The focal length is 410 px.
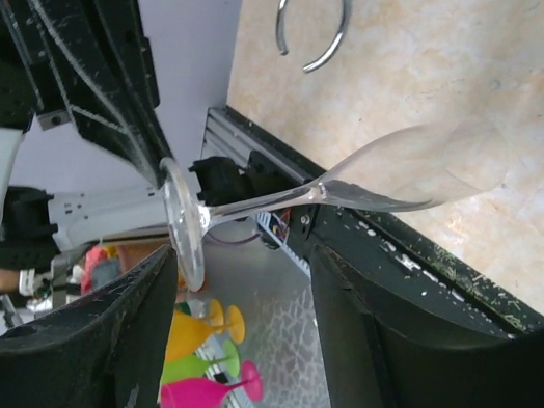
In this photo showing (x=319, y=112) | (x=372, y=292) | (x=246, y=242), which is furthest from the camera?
(x=246, y=242)

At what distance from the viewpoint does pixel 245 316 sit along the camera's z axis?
786 millimetres

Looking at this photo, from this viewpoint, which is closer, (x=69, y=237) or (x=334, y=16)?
(x=69, y=237)

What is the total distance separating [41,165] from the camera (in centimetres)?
75.1

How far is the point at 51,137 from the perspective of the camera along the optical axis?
73.4 centimetres

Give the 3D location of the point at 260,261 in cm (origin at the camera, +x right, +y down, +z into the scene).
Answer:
(-2.2, 10.2, 73.0)

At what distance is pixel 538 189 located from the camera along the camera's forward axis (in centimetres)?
34.6

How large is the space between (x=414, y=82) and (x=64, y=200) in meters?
0.44

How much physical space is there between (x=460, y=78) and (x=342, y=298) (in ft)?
1.21

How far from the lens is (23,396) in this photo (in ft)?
0.17

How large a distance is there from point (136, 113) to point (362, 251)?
37.5cm

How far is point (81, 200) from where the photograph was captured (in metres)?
0.51

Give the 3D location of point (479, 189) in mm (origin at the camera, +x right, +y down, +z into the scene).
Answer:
(195, -14, 388)

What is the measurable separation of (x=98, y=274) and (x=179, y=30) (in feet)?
1.83

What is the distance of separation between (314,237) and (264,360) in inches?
11.24

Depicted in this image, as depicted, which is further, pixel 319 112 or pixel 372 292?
pixel 319 112

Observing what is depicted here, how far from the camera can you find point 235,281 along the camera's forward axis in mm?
816

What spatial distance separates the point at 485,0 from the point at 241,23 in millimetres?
467

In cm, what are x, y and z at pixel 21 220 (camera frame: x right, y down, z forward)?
(-29.7, 2.0, 46.7)

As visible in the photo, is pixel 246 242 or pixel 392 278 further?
pixel 246 242

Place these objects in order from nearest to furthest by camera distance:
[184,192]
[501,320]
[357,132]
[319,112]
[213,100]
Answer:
1. [184,192]
2. [501,320]
3. [357,132]
4. [319,112]
5. [213,100]

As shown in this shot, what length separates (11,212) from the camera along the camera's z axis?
46.4cm

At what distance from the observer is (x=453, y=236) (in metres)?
0.41
